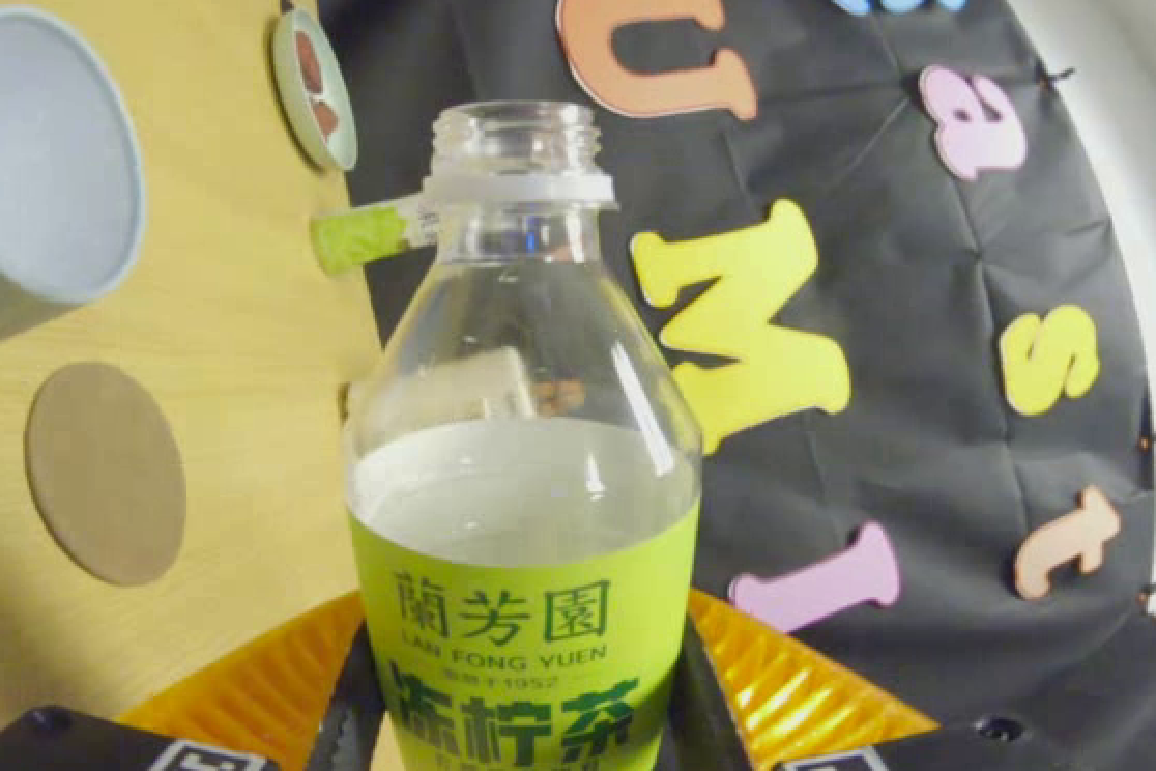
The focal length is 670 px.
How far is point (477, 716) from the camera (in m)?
0.095
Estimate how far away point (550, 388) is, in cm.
9.9
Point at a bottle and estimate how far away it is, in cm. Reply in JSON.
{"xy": [523, 436], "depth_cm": 9.6}
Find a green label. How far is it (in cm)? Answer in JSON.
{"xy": [523, 653], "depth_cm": 9.2}
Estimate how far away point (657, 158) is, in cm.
88.2
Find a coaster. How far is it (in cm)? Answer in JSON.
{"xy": [108, 473], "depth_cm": 21.8}
